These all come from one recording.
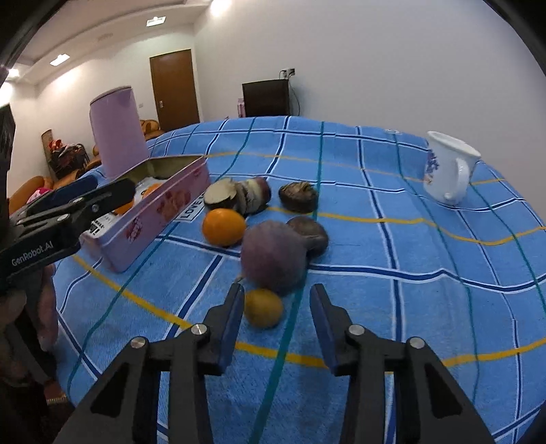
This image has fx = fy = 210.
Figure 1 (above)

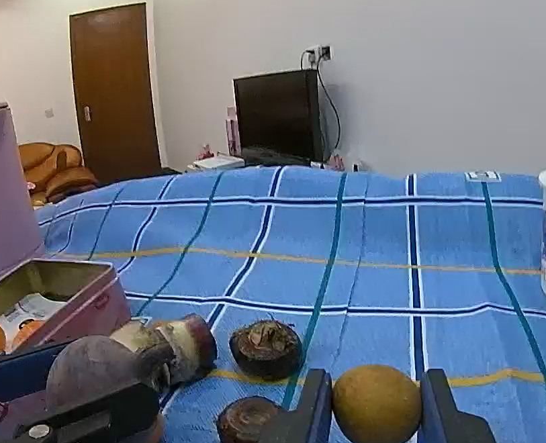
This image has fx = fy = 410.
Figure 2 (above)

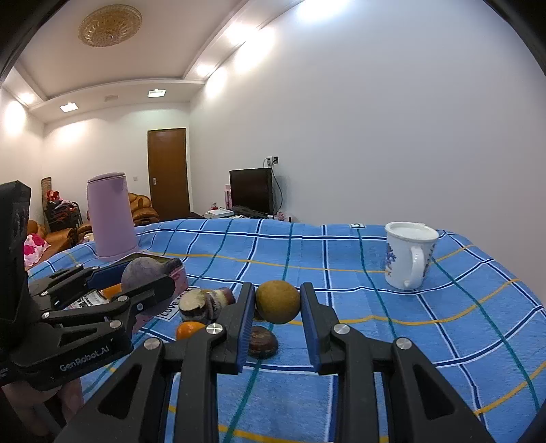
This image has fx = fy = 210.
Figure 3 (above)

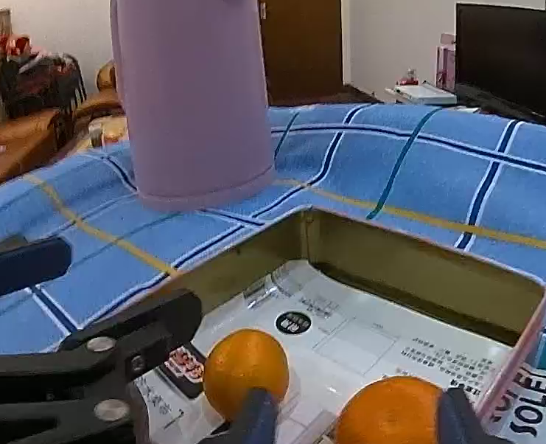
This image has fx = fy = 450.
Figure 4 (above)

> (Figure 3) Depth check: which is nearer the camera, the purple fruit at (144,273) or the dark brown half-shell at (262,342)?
the purple fruit
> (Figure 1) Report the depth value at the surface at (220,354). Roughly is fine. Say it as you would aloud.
sixty-seven millimetres
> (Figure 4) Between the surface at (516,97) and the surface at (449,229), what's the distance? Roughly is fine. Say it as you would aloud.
one thousand seven hundred one millimetres
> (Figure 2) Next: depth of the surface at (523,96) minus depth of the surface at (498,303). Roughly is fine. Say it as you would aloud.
eight hundred twenty millimetres
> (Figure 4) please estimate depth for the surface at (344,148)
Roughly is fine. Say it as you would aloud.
four hundred nineteen millimetres
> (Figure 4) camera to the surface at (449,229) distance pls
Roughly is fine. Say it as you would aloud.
three hundred thirteen millimetres
